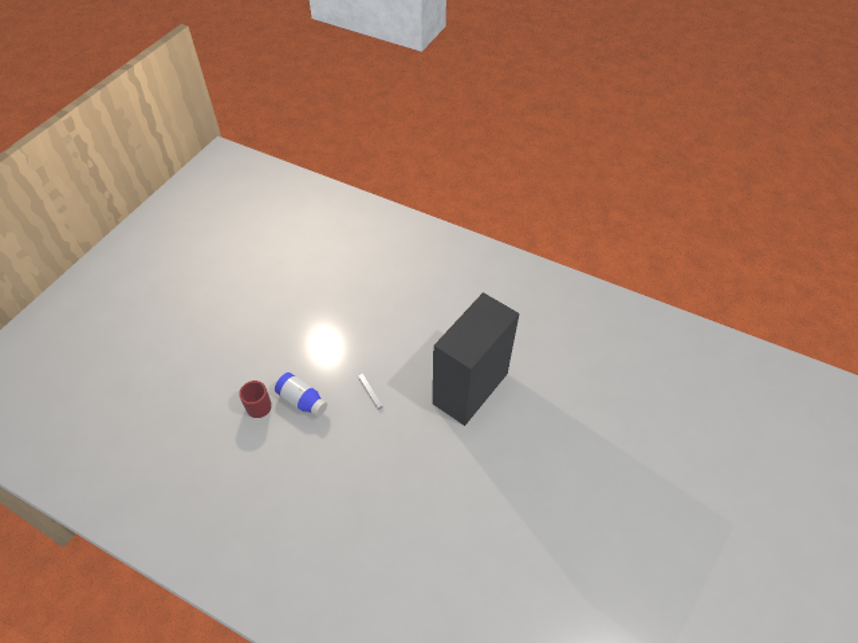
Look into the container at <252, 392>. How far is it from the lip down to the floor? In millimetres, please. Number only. 50
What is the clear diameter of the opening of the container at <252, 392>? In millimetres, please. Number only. 42
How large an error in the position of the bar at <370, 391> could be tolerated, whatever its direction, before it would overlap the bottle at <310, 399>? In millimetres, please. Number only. 81
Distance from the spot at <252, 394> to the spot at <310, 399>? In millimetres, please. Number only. 119
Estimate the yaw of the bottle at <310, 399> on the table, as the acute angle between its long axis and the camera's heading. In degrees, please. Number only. 55
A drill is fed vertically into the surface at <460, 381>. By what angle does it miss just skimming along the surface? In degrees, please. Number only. 0
